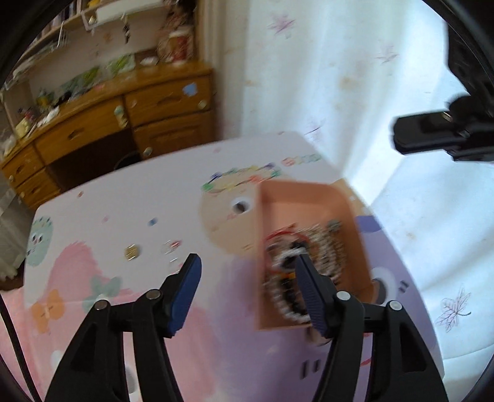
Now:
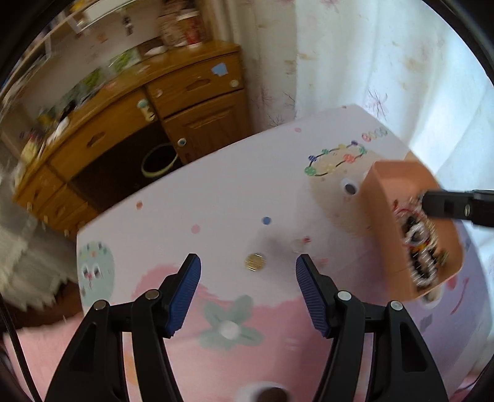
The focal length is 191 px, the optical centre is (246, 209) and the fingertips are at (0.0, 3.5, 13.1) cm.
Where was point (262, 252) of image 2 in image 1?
[140, 246]
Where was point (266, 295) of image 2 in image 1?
[132, 280]
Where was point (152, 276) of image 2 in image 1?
[71, 249]
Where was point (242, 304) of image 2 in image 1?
[115, 282]
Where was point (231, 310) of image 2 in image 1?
[107, 285]
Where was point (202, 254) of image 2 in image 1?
[102, 239]
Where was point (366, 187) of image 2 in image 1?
[256, 207]
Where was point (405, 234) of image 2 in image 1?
[273, 257]
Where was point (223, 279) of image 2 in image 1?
[109, 260]
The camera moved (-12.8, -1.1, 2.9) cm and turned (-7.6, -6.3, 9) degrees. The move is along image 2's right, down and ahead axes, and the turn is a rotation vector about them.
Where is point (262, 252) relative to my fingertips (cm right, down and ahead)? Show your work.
In image 1: (140, 246)
Lens distortion: too large to triangulate
Estimated depth ≈ 21.5 cm
Right of the camera = (x - centre x) * depth / focal length = (262 - 246) * 21.5 / 191 = 1.8 cm
Down from the camera = (y - centre y) * depth / focal length = (252 - 209) * 21.5 / 191 = 4.8 cm
Offset = (right, down, depth) - fingertips = (1.8, 4.8, 21.5) - (0.0, 3.5, 13.1) = (1.8, 1.3, 8.4) cm
Is that point where the fingertips would close? no
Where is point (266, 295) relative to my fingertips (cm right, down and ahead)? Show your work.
In image 1: (132, 280)
Lens distortion: too large to triangulate
Estimated depth ≈ 19.1 cm
Right of the camera ≈ 2.2 cm
Down from the camera ≈ 9.2 cm
Offset = (right, down, depth) - fingertips = (2.2, 9.2, 19.1) - (0.0, 3.5, 13.1) = (2.2, 5.7, 6.0) cm
Is that point where the fingertips would close? no
